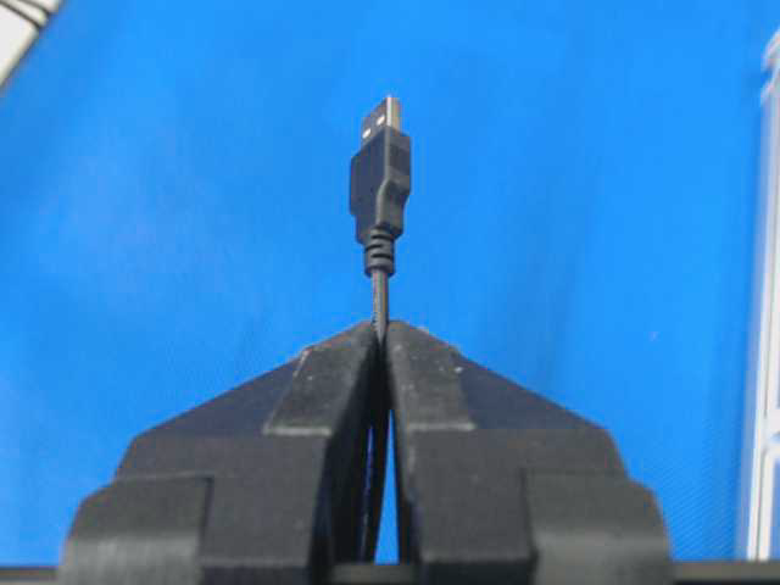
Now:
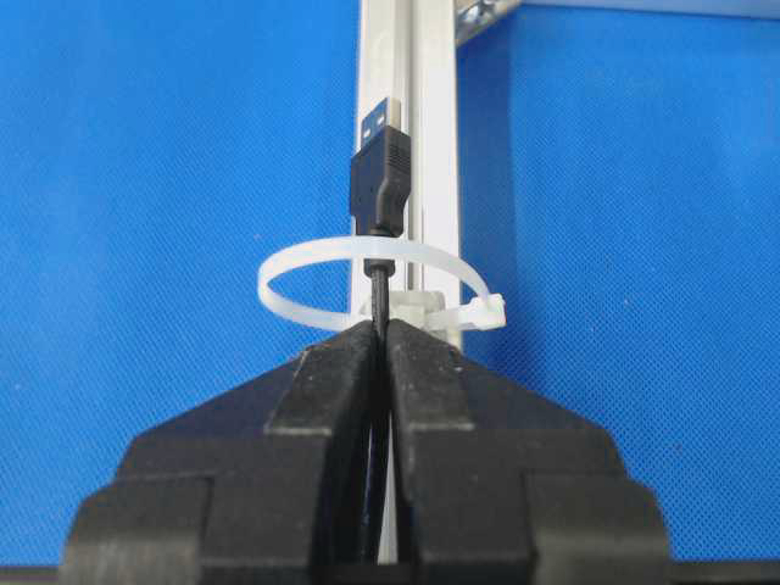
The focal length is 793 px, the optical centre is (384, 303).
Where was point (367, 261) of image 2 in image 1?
moved
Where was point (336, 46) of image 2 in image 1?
[738, 159]
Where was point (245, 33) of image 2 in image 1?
[649, 130]
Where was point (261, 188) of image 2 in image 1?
[662, 290]
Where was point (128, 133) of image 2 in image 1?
[536, 210]
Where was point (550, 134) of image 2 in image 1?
out of view
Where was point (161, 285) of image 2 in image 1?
[564, 370]
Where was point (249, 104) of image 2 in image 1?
[651, 202]
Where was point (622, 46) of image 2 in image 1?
out of view
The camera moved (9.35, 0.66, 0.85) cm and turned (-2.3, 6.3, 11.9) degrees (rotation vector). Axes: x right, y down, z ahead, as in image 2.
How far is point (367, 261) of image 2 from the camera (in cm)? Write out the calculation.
Same point in image 1: it moved, so can't triangulate
Estimated depth ≈ 15.1 cm
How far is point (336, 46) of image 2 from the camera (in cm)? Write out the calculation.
Same point in image 1: (738, 159)
Lens distortion: small
With the camera's turn undone = (738, 159) rotated by (2.3, -6.3, -11.9) degrees = (603, 73)
Disparity in x = 603 − 336 = 267 px
Pixels from centre = 603 − 384 = 219 px
Depth = (focal length × move right − pixels from centre × move ahead) ÷ disparity = (793 × 9.35 − 219 × 0.85) ÷ 267 = (7414.55 − 186.15) ÷ 267 = 7228.4 ÷ 267 = 27.1 cm
